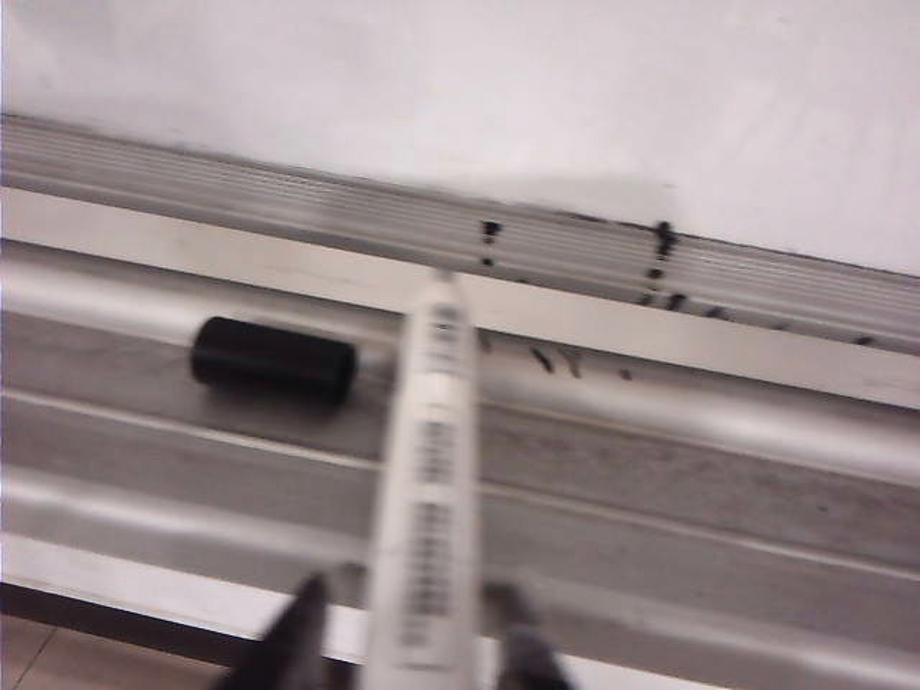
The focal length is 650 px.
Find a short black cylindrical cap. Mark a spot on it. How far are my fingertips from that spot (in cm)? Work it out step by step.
Where the fingertips would meet: at (407, 597), depth: about 9.6 cm
Short black cylindrical cap: at (235, 352), depth: about 13.8 cm
Forward = object depth - fingertip depth = 13.8 - 9.6 = 4.2 cm
Right of the fingertips: about -4.0 cm
Down from the fingertips: about -3.5 cm
Distance = sqrt(forward^2 + right^2 + down^2) = sqrt(4.2^2 + (-4.0)^2 + (-3.5)^2) = 6.8 cm
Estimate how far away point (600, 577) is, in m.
0.12
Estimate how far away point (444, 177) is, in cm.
14.2
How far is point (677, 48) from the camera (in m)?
0.12
